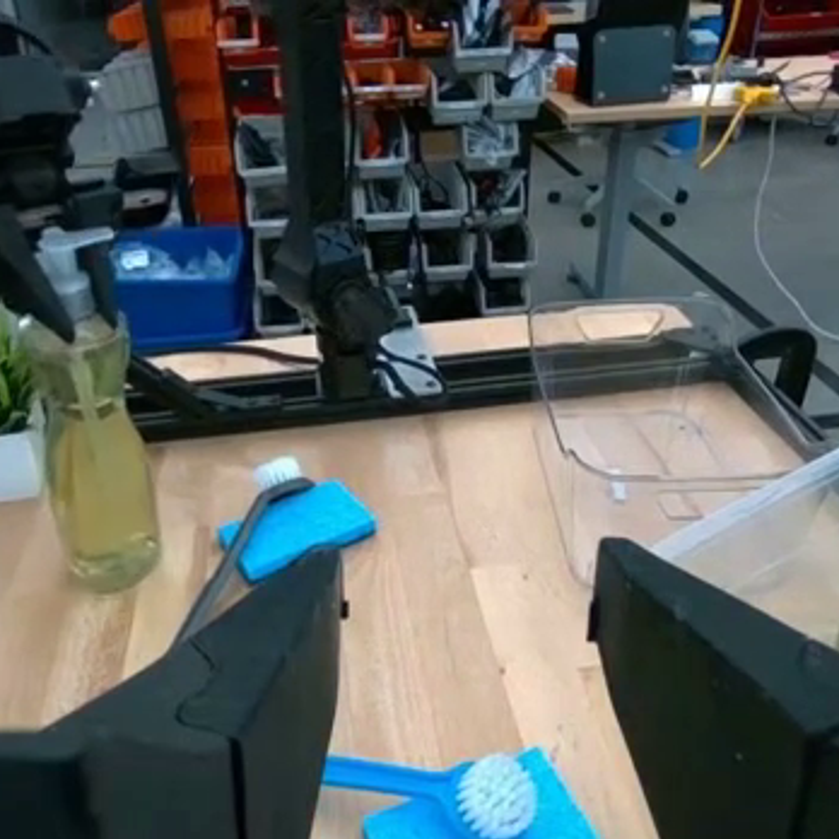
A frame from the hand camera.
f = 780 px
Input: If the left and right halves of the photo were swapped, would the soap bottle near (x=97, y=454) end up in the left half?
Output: no
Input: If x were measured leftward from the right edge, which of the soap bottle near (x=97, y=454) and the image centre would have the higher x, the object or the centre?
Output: the object
